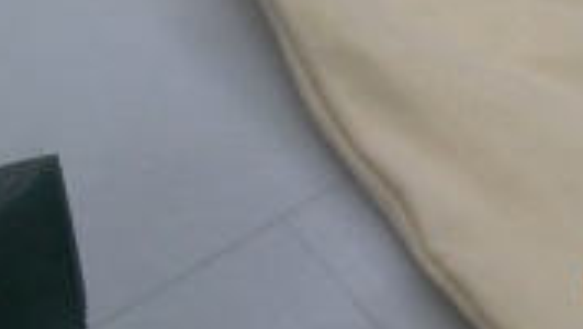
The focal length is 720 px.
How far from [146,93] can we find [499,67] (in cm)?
10.0

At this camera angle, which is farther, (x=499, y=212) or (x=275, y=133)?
(x=275, y=133)

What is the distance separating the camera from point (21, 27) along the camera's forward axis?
223mm

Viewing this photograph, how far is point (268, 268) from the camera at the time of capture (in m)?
0.18

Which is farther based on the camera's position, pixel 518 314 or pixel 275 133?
pixel 275 133

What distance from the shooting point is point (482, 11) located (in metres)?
0.22

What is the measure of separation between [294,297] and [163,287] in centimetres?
3.1

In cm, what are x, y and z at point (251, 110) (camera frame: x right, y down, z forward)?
(-1.1, -1.5, 20.8)

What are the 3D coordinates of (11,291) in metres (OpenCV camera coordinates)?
(-0.030, 0.014, 0.079)

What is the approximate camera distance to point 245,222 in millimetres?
184

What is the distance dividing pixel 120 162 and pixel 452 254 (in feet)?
0.29

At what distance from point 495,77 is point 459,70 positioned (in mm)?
12

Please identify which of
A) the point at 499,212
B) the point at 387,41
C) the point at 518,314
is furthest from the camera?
the point at 387,41

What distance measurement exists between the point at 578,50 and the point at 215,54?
0.356 feet

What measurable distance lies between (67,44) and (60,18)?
1.1 cm

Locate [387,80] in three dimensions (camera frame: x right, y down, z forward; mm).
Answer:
(25, -21, 187)

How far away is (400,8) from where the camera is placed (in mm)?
219

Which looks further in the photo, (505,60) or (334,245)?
(505,60)

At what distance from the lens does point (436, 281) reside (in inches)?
6.49

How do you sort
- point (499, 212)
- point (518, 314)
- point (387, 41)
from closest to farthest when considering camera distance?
point (518, 314), point (499, 212), point (387, 41)

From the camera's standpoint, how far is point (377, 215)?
0.19 metres

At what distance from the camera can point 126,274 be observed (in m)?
0.17

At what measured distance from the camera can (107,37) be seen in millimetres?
222
